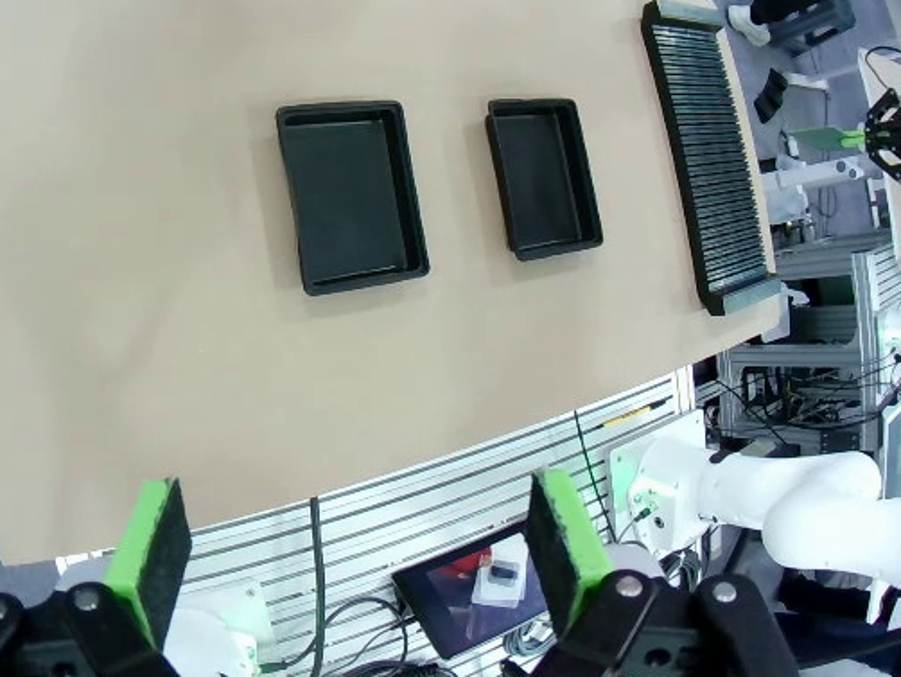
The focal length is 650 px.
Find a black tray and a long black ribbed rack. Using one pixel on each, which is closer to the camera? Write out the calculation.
Black tray: pixel (343, 149), depth ~ 67.1 cm
Long black ribbed rack: pixel (713, 173), depth ~ 88.2 cm
Comparison: 67.1 < 88.2
Answer: black tray
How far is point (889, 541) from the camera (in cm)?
53.3
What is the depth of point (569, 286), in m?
0.783
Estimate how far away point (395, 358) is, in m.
0.684
